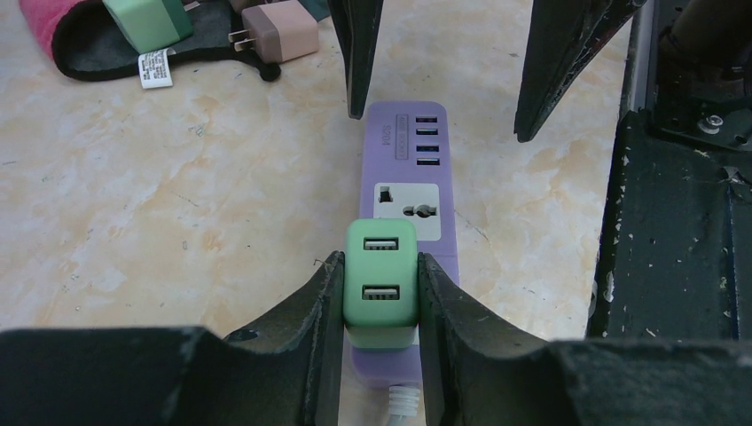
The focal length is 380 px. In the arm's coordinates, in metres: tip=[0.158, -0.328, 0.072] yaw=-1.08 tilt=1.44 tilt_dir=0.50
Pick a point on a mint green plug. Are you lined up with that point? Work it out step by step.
Mint green plug: at (379, 308)
Spot straight below the gripper: (382, 262)
Offset right in the image ≈ 0.000 m
Offset up in the image ≈ -0.024 m
Image right, in the arm's axes = (cos(yaw), sin(yaw)) = (cos(-1.08), sin(-1.08)) = (0.471, -0.882)
Image up, in the arm's axes = (-sin(yaw), cos(yaw)) = (0.882, 0.471)
Move = offset right · image right + offset up · image up = 0.000 · (0.471, -0.882) + (-0.024) · (0.882, 0.471) = (-0.021, -0.011) m
New position = tip + move = (0.158, -0.328) + (-0.021, -0.011) = (0.137, -0.339) m
Distance to move = √((-0.021)² + (-0.011)²) = 0.024 m
Lined up (within 0.02 m)? 0.024 ≥ 0.02, so no
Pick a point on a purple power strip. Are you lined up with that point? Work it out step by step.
Purple power strip: at (405, 145)
Spot straight below the gripper: (382, 262)
Offset right in the image ≈ 0.012 m
Offset up in the image ≈ 0.084 m
Image right, in the arm's axes = (cos(yaw), sin(yaw)) = (cos(-1.08), sin(-1.08)) = (0.471, -0.882)
Image up, in the arm's axes = (-sin(yaw), cos(yaw)) = (0.882, 0.471)
Move = offset right · image right + offset up · image up = 0.012 · (0.471, -0.882) + 0.084 · (0.882, 0.471) = (0.080, 0.029) m
New position = tip + move = (0.158, -0.328) + (0.080, 0.029) = (0.238, -0.299) m
Distance to move = √(0.080² + 0.029²) = 0.085 m
Lined up (within 0.02 m)? 0.085 ≥ 0.02, so no
